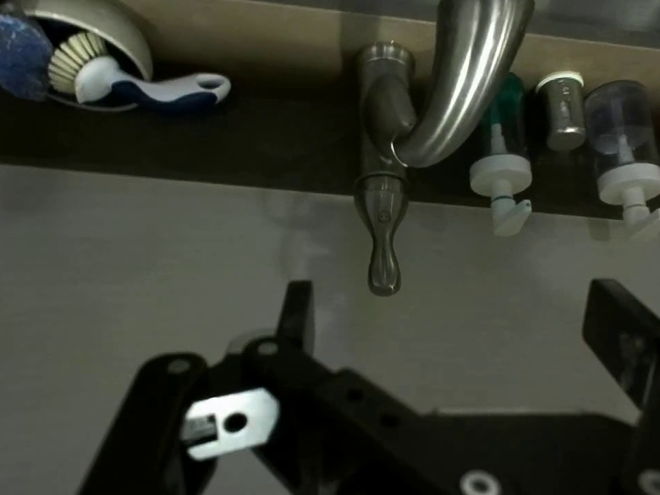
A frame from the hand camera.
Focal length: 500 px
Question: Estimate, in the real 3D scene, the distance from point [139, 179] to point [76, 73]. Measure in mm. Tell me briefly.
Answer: approx 119 mm

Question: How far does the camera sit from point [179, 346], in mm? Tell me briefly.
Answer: Roughly 521 mm.

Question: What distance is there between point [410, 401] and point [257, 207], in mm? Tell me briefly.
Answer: ~264 mm

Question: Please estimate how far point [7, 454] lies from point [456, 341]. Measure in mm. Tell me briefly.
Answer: approx 442 mm

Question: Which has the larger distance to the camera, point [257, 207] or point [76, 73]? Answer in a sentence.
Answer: The farther one is point [257, 207].

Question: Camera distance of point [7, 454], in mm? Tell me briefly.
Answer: 473 mm from the camera.

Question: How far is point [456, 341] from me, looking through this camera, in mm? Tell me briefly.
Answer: Around 539 mm.

